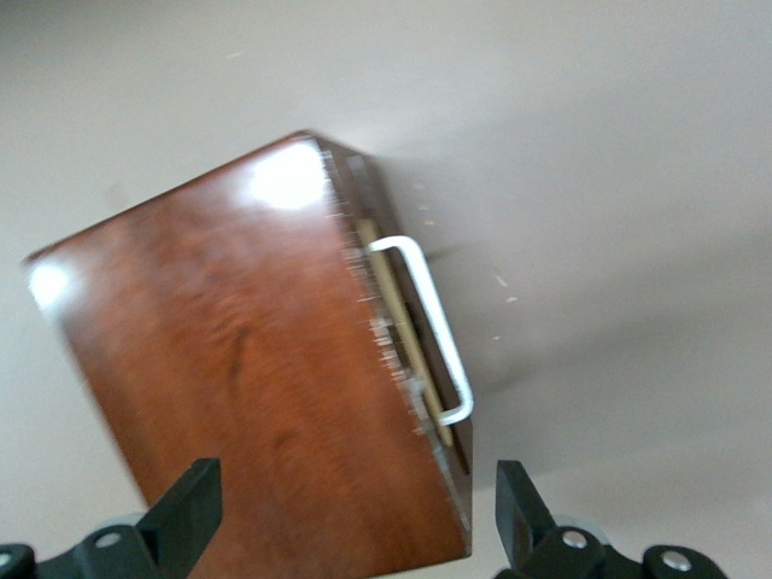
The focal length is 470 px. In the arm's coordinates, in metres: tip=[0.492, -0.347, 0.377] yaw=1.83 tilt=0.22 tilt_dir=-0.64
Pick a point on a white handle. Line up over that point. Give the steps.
White handle: pixel (408, 247)
Spot straight below the gripper: (424, 309)
Error right in the image ≈ -0.013 m
Error up in the image ≈ 0.050 m
Image right, in the arm's axes = (cos(yaw), sin(yaw)) = (cos(1.83), sin(1.83)) = (-0.256, 0.967)
Image up, in the arm's axes = (-sin(yaw), cos(yaw)) = (-0.967, -0.256)
Move = error right × image right + error up × image up = -0.013 × (-0.256, 0.967) + 0.050 × (-0.967, -0.256) = (-0.045, -0.025) m
Goal = tip + move = (0.492, -0.347) + (-0.045, -0.025) = (0.447, -0.372) m
Length of the move = √((-0.045)² + (-0.025)²) = 0.051 m
Lined up before moving (within 0.02 m)? 0.051 ≥ 0.02, so no
